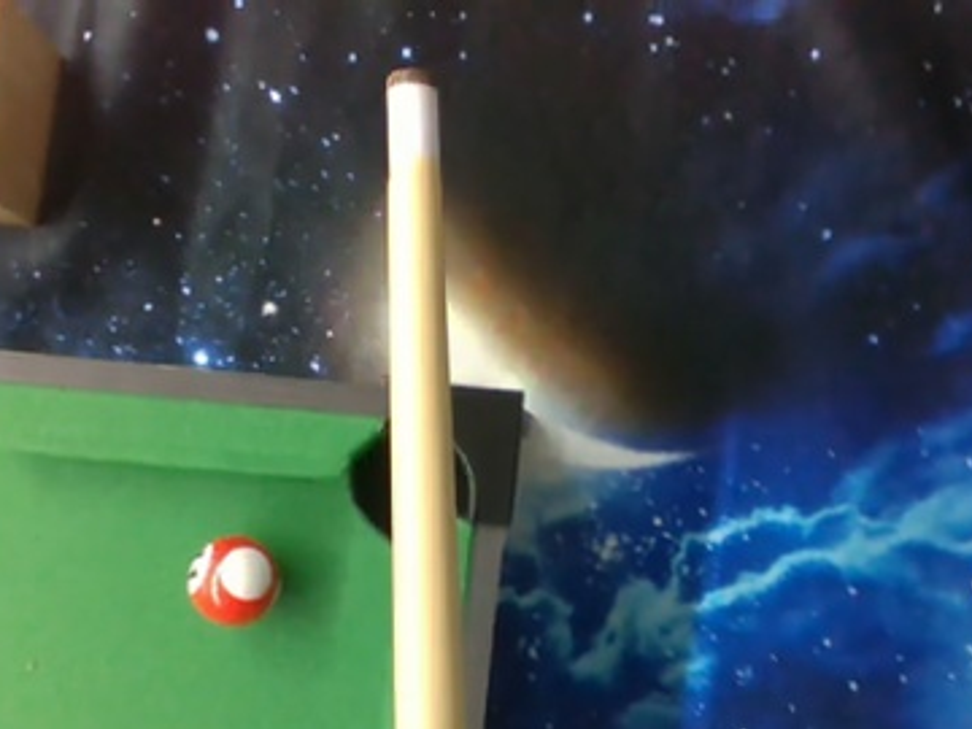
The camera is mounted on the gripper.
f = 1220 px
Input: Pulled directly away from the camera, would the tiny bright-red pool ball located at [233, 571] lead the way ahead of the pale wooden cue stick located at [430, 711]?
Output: Yes.
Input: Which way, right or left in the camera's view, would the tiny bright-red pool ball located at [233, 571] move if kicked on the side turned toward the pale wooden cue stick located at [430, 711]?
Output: Left.
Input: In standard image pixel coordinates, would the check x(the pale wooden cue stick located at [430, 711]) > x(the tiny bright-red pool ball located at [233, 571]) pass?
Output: Yes.
